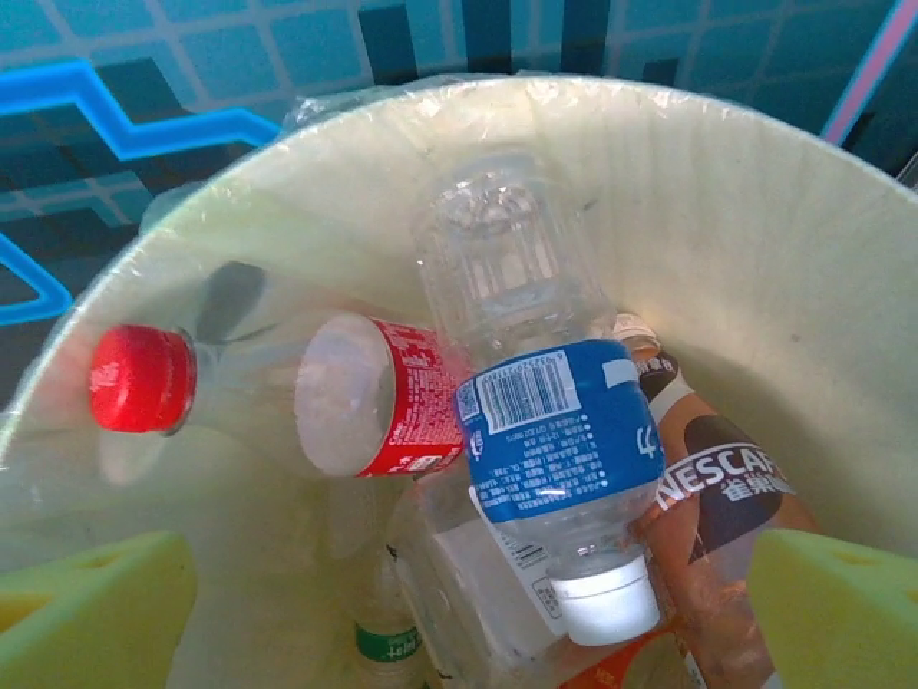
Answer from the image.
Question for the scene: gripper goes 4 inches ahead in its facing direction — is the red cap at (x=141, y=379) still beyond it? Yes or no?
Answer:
no
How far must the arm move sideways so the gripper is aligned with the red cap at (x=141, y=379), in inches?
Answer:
3.5 inches left
